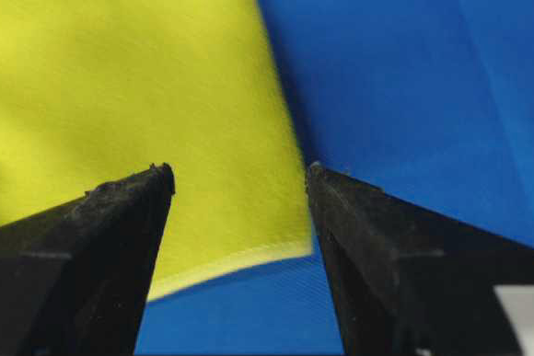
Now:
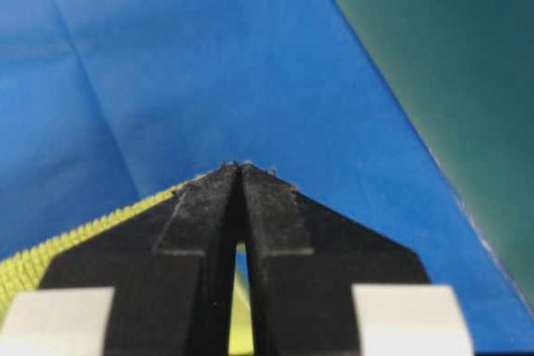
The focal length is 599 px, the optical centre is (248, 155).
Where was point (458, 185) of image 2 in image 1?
out of view
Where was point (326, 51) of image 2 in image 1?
out of view
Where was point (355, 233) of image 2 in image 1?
on the gripper
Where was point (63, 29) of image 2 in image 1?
out of view
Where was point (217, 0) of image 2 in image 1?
out of view
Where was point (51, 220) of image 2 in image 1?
out of view
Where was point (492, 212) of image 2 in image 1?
out of view
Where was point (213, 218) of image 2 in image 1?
on the gripper
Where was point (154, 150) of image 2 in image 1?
out of view
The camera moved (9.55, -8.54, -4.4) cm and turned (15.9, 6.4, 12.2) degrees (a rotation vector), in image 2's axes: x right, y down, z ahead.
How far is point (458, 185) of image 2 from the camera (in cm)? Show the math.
Match in image 1: out of view, so can't triangulate
Estimated depth ~ 36.7 cm
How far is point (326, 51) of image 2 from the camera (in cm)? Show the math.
Match in image 1: out of view, so can't triangulate
Estimated depth ~ 41.4 cm
